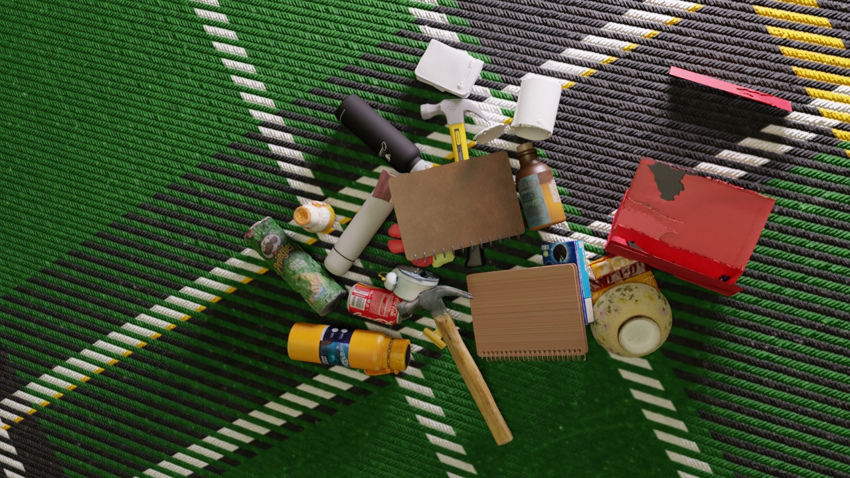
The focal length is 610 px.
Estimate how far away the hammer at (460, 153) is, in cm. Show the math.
Edges: (452, 99), (466, 265)
Real size across the line of sight ≈ 31.7 cm
Apparent size = √((466 − 452)² + (265 − 99)²) = 167 px
Depth = focal length × real size ÷ apparent size = 610 × 31.7 ÷ 167 = 115.8 cm
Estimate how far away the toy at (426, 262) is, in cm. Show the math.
Edges: (388, 229), (453, 260)
Real size across the line of sight ≈ 13.8 cm
Apparent size = √((453 − 388)² + (260 − 229)²) = 72 px
Depth = focal length × real size ÷ apparent size = 610 × 13.8 ÷ 72 = 116.9 cm
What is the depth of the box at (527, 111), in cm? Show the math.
Edges: (539, 75), (483, 144)
Real size across the line of sight ≈ 16.0 cm
Apparent size = √((539 − 483)² + (144 − 75)²) = 89 px
Depth = focal length × real size ÷ apparent size = 610 × 16.0 ÷ 89 = 109.7 cm
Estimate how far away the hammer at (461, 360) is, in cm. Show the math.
Edges: (405, 301), (512, 441)
Real size across the line of sight ≈ 32.6 cm
Apparent size = √((512 − 405)² + (441 − 301)²) = 176 px
Depth = focal length × real size ÷ apparent size = 610 × 32.6 ÷ 176 = 113.0 cm
